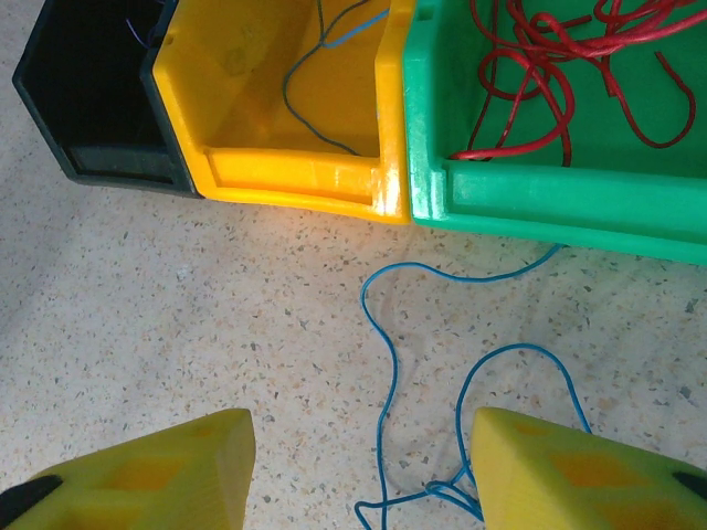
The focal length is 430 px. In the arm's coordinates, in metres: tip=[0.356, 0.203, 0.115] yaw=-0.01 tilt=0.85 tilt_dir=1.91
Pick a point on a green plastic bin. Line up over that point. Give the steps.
Green plastic bin: pixel (632, 198)
Going straight down, the gripper lands at: (450, 422)
Error right in the image ≈ 0.073 m
Error up in the image ≈ 0.069 m
Image right, in the arm's axes = (cos(yaw), sin(yaw)) = (cos(-0.01), sin(-0.01)) = (1.000, -0.010)
Image up, in the arm's axes = (-sin(yaw), cos(yaw)) = (0.010, 1.000)
Move = error right × image right + error up × image up = 0.073 × (1.000, -0.010) + 0.069 × (0.010, 1.000) = (0.074, 0.068) m
Goal = tip + move = (0.356, 0.203) + (0.074, 0.068) = (0.430, 0.271) m
Distance to move = √(0.074² + 0.068²) = 0.100 m
Lined up to begin with (within 0.02 m)? 0.100 ≥ 0.02, so no
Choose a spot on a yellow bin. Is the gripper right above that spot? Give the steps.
Yellow bin: pixel (227, 55)
Going straight down, the gripper lands at: (450, 422)
Error right in the image ≈ -0.089 m
Error up in the image ≈ 0.179 m
Image right, in the arm's axes = (cos(yaw), sin(yaw)) = (cos(-0.01), sin(-0.01)) = (1.000, -0.010)
Image up, in the arm's axes = (-sin(yaw), cos(yaw)) = (0.010, 1.000)
Move = error right × image right + error up × image up = -0.089 × (1.000, -0.010) + 0.179 × (0.010, 1.000) = (-0.087, 0.180) m
Goal = tip + move = (0.356, 0.203) + (-0.087, 0.180) = (0.269, 0.383) m
Distance to move = √((-0.087)² + 0.180²) = 0.200 m
Lined up (within 0.02 m)? 0.200 ≥ 0.02, so no
